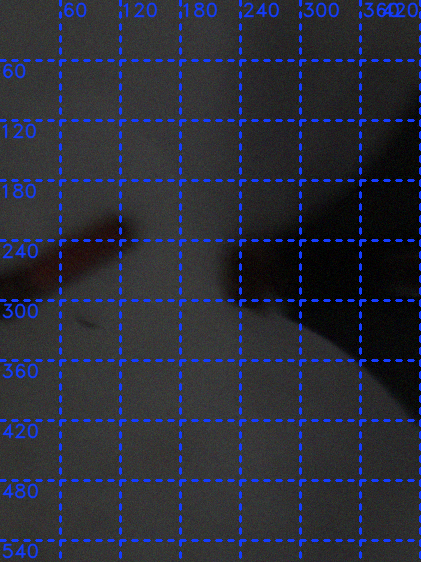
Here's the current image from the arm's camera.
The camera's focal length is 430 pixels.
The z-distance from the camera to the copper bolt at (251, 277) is 0.104 m.
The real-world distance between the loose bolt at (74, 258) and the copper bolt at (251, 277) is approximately 0.043 m.
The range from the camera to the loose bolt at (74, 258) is 0.103 m.
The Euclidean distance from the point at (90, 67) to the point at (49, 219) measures 0.039 m.
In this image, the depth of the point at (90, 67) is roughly 0.107 m.
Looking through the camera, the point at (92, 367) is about 0.115 m away.
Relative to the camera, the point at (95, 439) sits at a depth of 0.118 m.
